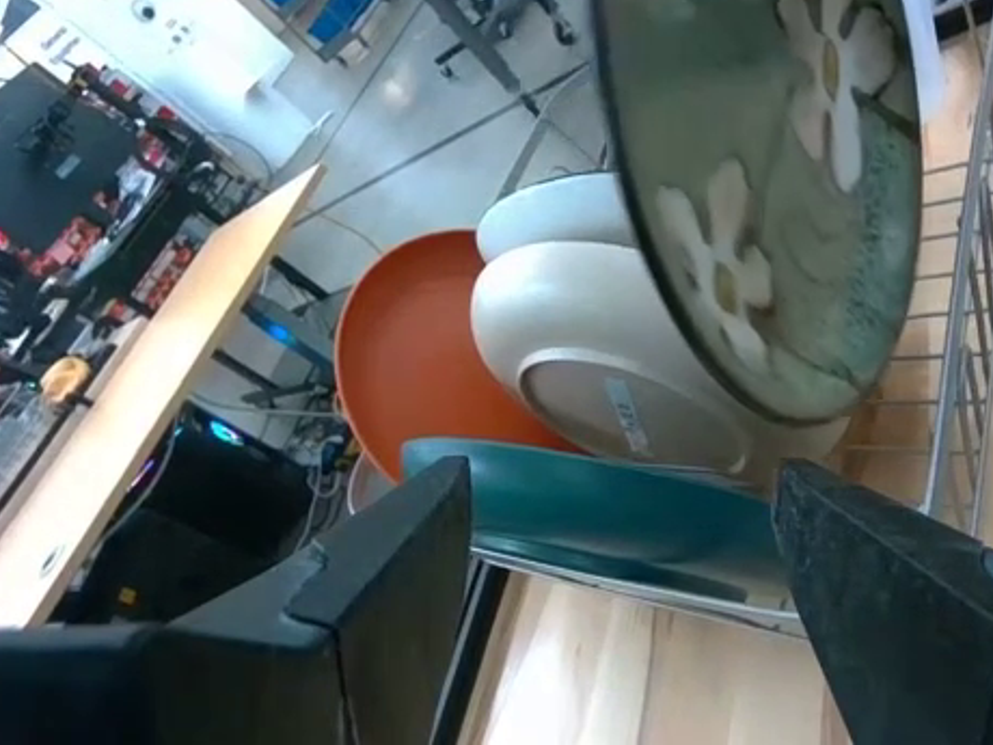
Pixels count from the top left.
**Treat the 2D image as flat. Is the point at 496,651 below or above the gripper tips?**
below

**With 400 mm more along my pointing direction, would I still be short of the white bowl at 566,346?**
no

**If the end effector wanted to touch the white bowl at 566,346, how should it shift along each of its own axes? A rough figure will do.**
left 8 mm; down 35 mm; forward 173 mm

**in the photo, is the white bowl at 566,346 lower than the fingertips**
no

